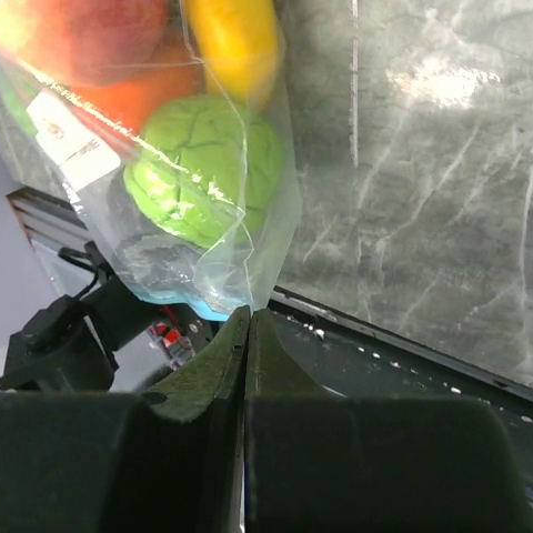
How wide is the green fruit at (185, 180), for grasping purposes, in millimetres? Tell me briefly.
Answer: Close to 56 millimeters.
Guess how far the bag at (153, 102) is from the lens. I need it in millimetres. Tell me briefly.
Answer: That's 178 millimeters.
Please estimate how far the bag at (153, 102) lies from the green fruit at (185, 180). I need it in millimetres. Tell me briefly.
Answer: They're about 36 millimeters apart.
